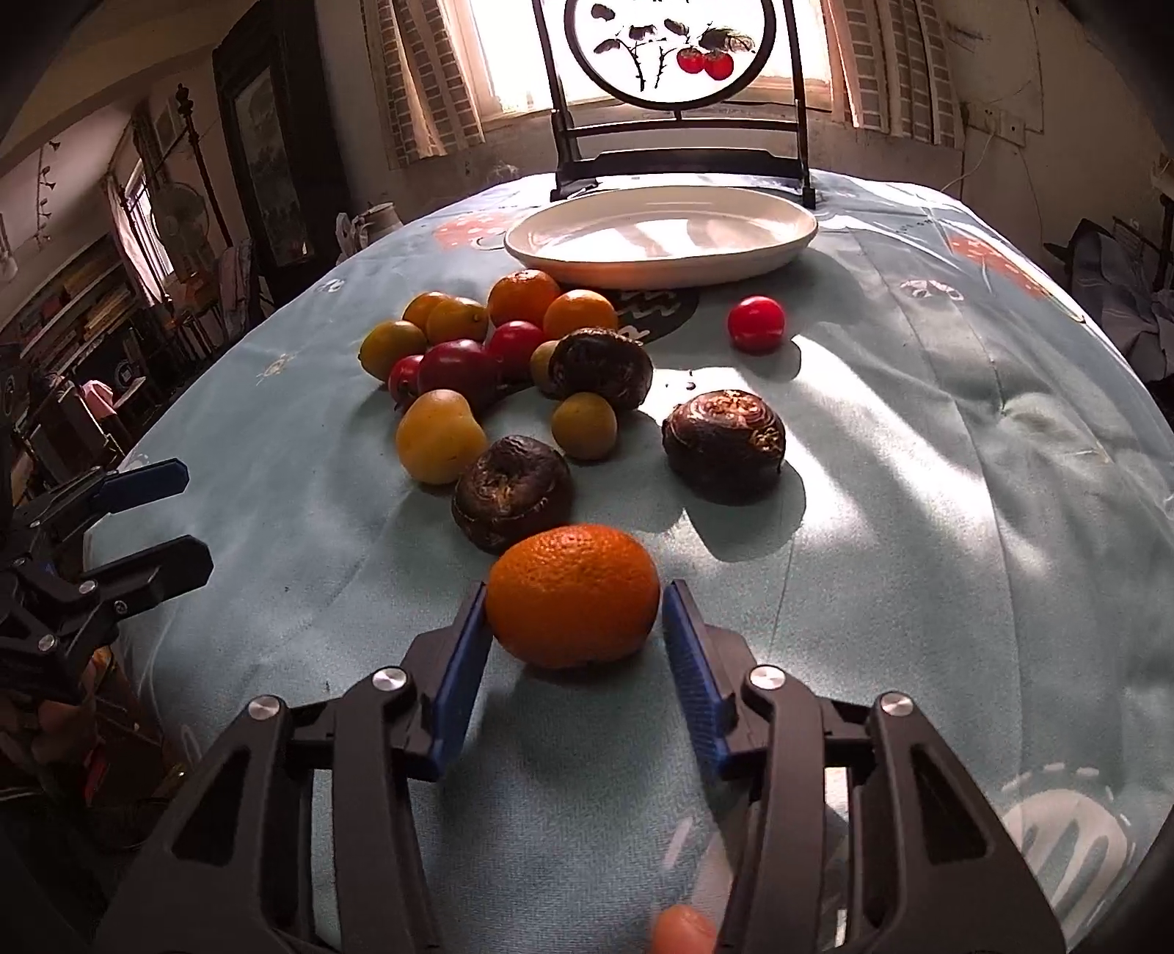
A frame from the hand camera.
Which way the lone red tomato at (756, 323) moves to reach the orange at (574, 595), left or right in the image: left.
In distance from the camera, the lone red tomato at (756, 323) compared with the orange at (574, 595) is farther.
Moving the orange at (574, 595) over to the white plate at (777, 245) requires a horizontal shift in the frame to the right.
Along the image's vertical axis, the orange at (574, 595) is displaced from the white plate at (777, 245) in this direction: down.
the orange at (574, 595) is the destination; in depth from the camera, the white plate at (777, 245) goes closer
